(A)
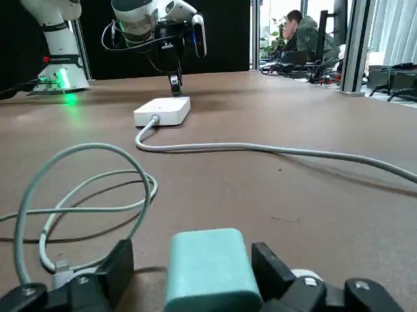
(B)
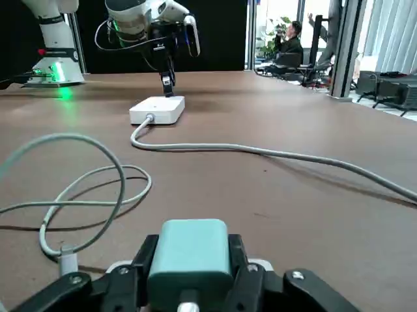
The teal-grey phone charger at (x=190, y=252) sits 12.2 centimetres from the camera.
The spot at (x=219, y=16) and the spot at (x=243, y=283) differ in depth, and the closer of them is the spot at (x=243, y=283).
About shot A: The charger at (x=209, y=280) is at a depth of 10.9 centimetres.
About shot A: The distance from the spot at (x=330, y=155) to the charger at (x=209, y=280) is 20.5 centimetres.
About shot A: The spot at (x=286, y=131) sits 39.8 centimetres from the camera.
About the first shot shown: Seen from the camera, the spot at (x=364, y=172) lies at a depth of 25.3 centimetres.
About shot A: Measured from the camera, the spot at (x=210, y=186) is 24.2 centimetres away.
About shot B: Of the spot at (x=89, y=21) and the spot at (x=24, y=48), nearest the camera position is the spot at (x=24, y=48).
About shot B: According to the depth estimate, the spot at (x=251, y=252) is 17.1 centimetres from the camera.
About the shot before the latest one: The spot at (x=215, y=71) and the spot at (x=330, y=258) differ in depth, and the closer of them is the spot at (x=330, y=258).
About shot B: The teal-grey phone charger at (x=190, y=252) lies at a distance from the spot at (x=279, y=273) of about 6.7 centimetres.
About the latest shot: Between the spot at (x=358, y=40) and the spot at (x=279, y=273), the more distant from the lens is the spot at (x=358, y=40).
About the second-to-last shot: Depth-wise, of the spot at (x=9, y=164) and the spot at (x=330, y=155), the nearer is the spot at (x=330, y=155).
